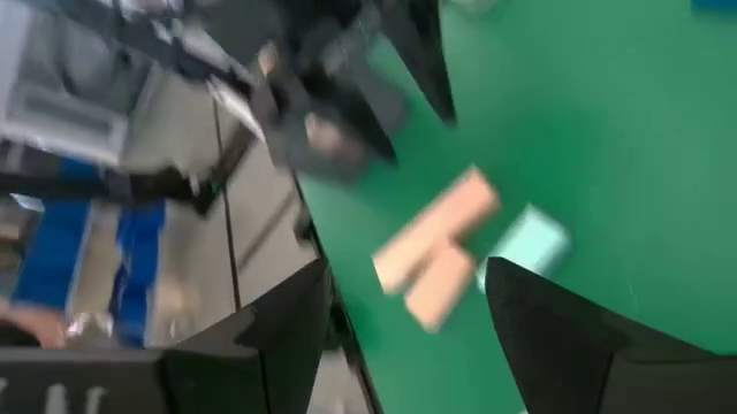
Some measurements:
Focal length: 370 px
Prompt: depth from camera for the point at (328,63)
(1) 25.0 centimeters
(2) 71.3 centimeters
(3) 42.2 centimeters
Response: (1) 25.0 centimeters

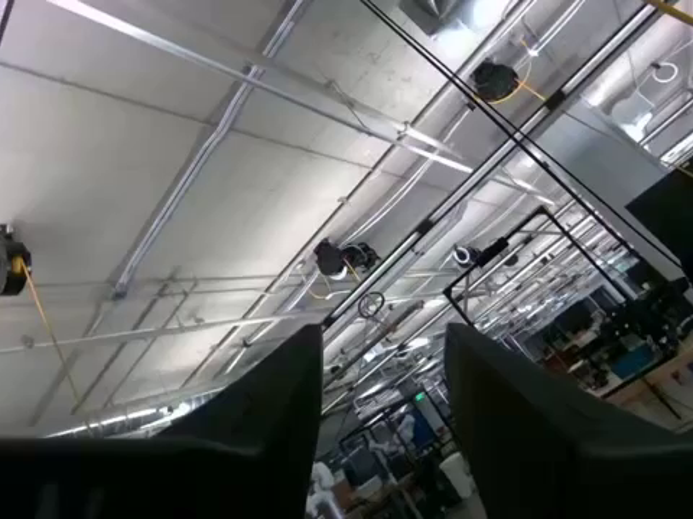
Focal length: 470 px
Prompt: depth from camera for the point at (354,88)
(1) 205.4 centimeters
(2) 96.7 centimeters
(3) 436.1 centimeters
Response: (1) 205.4 centimeters

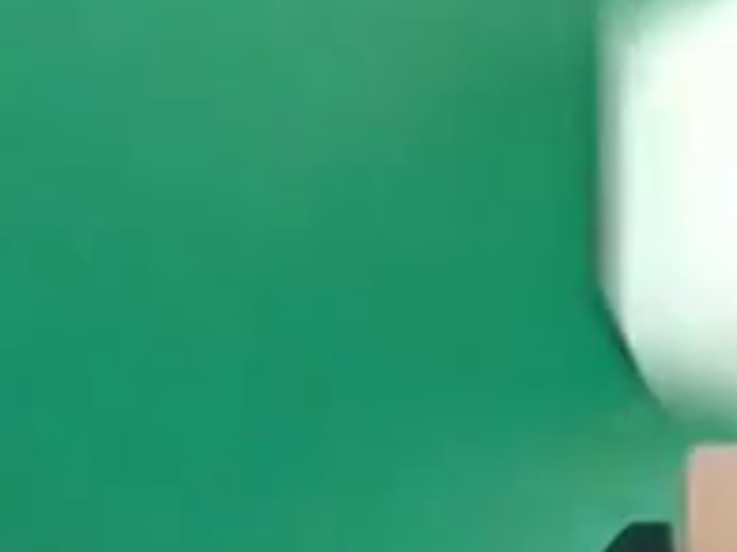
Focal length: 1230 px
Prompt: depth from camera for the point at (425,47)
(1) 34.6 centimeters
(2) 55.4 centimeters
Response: (1) 34.6 centimeters

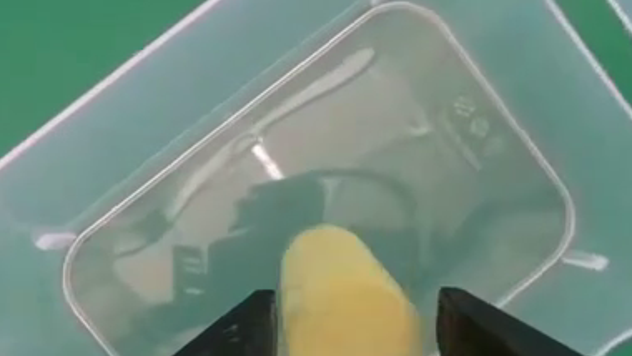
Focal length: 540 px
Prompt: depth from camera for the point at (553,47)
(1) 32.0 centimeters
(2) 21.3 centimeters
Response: (2) 21.3 centimeters

